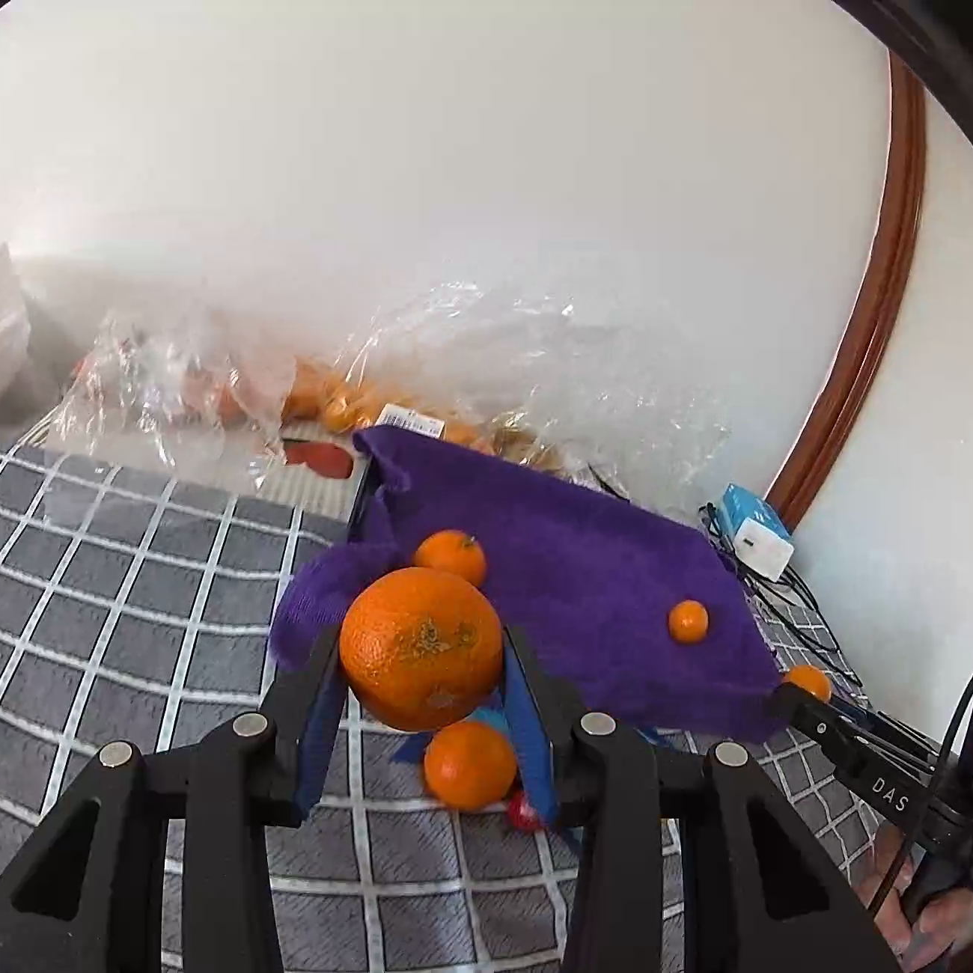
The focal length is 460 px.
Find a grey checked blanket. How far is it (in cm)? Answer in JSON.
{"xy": [65, 606], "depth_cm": 17.5}
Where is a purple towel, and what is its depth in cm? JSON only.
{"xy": [589, 572], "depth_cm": 34.1}
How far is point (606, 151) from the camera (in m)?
0.341
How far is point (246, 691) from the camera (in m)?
0.180
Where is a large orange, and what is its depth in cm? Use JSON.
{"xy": [419, 640], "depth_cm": 10.0}
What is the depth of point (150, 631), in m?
0.188
